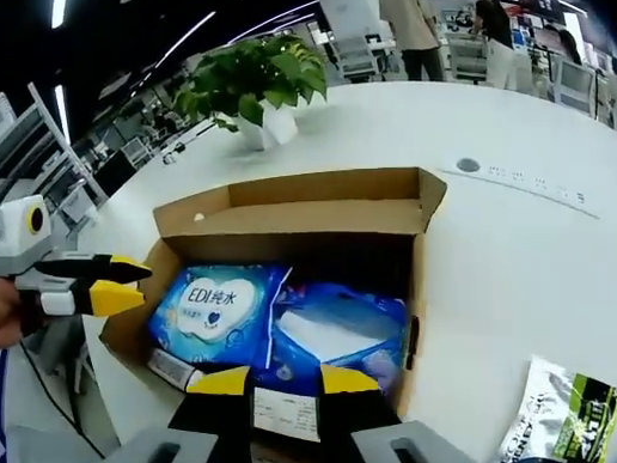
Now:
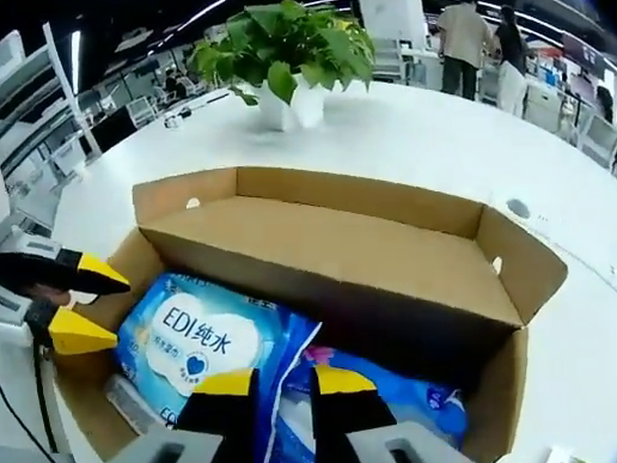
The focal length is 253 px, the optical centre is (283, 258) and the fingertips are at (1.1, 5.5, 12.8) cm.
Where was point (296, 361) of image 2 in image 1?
[280, 290]
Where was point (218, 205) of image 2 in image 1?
[217, 215]
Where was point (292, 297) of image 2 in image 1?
[273, 256]
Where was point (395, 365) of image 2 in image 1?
[351, 284]
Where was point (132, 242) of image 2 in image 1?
[157, 250]
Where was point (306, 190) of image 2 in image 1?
[285, 191]
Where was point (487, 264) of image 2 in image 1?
[418, 210]
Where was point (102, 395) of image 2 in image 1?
[143, 366]
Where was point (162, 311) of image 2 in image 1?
[185, 294]
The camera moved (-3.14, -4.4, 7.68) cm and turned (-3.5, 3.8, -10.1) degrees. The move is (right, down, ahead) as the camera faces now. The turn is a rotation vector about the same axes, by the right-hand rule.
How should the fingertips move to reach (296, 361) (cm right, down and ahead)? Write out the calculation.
In image 1: (280, 290)
Lens distortion: small
Corrected for the turn = (280, 290) rotated by (3.5, -3.8, 10.1) degrees = (259, 272)
Disparity in y = 272 - 361 = -89 px
Pixels from centre = 272 - 258 = 14 px
Depth = (focal length * move down - pixels from centre * move ahead) / disparity = (253 * (-4.4) - 14 * 7.68) / (-89) = (-1113.2 - 107.52) / (-89) = -1220.72 / (-89) = 13.7 cm
Right of the camera ~ 0.8 cm
Down from the camera ~ 6.0 cm
From the fingertips = (right, down, depth) - fingertips = (0.8, 6.0, 13.7) - (1.1, 5.5, 12.8) = (-0.3, 0.5, 0.9) cm
If I closed now, would that point be between the fingertips? maybe
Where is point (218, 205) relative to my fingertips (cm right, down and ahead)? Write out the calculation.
In image 1: (217, 215)
Lens distortion: small
Corrected for the turn = (217, 215) rotated by (3.5, -3.8, 10.1) degrees = (208, 185)
Disparity in y = 185 - 205 = -20 px
Pixels from centre = 185 - 258 = -73 px
Depth = (focal length * move down - pixels from centre * move ahead) / disparity = (253 * (-4.4) - (-73) * 7.68) / (-20) = (-1113.2 - (-560.64)) / (-20) = -552.56 / (-20) = 27.6 cm
Right of the camera ~ -7.4 cm
Down from the camera ~ -6.0 cm
From the fingertips = (right, down, depth) - fingertips = (-7.4, -6.0, 27.6) - (1.1, 5.5, 12.8) = (-8.5, -11.5, 14.8) cm
If I closed now, would that point be between the fingertips? no
